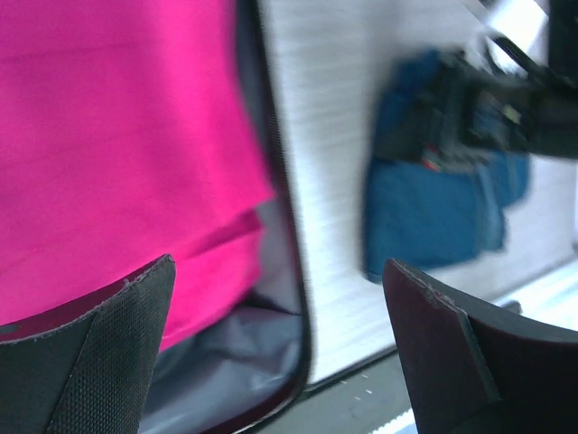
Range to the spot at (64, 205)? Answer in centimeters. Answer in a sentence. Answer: Seen from the camera, the spot at (64, 205) lies at a depth of 20.2 centimeters.
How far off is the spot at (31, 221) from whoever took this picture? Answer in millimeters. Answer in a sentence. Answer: Measured from the camera, the spot at (31, 221) is 198 millimeters away.
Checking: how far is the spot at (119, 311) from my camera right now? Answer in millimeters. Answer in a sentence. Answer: The depth of the spot at (119, 311) is 96 millimeters.
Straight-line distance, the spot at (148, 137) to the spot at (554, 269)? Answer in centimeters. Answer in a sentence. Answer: The direct distance between the spot at (148, 137) and the spot at (554, 269) works out to 67.4 centimeters.
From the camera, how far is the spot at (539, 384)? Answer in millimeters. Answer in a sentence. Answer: The spot at (539, 384) lies at roughly 60 millimeters from the camera.
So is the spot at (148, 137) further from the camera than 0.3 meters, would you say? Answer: No
